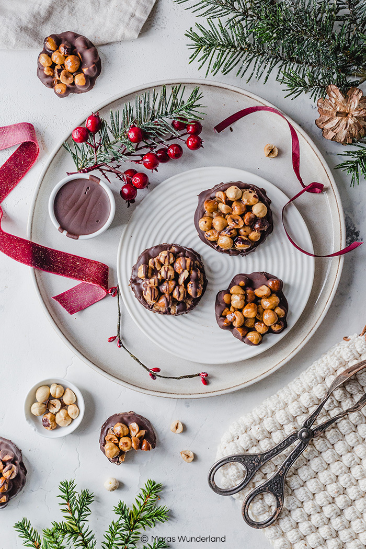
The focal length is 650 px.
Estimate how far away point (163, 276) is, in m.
0.518
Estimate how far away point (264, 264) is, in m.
0.543
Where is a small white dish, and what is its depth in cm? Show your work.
Pixel: (101, 185)
Opposite edges: (51, 193), (113, 217)
Apparent span = √((113 − 51)² + (217 − 193)²) = 66 px
Physical span ≈ 5.3 cm
Distance from the camera = focal length × physical span ÷ apparent span = 650 × 5.3 ÷ 66 = 52.2 cm
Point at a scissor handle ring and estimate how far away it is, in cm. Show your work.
Pixel: (219, 467)
Opposite edges: (218, 493), (237, 456)
Apparent span = √((237 − 218)² + (493 − 456)²) = 42 px
Physical span ≈ 3.4 cm
Distance from the camera = focal length × physical span ÷ apparent span = 650 × 3.4 ÷ 42 = 52.6 cm
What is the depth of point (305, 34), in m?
0.486
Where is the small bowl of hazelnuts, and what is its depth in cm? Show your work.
Pixel: (54, 408)
Opposite edges: (29, 424), (80, 392)
Apparent span = √((80 − 29)² + (424 − 392)²) = 60 px
Physical span ≈ 5.1 cm
Distance from the camera = focal length × physical span ÷ apparent span = 650 × 5.1 ÷ 60 = 55.2 cm
